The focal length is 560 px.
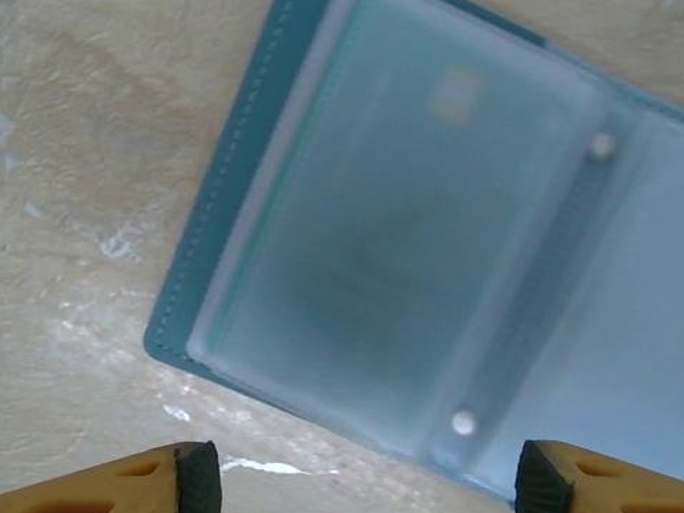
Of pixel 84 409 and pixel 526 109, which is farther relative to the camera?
pixel 84 409

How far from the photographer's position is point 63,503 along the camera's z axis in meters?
0.07

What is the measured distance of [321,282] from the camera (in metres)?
0.13

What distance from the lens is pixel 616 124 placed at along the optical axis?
0.394 feet

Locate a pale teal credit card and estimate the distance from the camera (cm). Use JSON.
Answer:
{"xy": [395, 227], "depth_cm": 12.6}

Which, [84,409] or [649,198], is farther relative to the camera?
[84,409]

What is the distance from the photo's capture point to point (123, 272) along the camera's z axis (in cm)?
13.9

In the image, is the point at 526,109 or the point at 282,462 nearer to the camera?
the point at 526,109

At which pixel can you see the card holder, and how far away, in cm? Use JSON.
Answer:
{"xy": [509, 255], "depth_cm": 12.5}

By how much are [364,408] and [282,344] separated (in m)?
0.03

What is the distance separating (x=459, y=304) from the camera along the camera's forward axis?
12.8 cm

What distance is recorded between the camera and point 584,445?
134 mm

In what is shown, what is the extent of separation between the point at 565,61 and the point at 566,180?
1.10 inches

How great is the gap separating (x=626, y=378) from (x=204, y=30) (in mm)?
128

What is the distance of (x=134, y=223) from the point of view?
0.14 metres

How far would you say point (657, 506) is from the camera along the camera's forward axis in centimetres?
6.8

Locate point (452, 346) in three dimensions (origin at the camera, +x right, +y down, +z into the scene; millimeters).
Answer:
(26, 21, 130)

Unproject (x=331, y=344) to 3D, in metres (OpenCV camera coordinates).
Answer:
(-0.002, 0.020, 0.131)

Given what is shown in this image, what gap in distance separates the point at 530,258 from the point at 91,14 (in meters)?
0.11
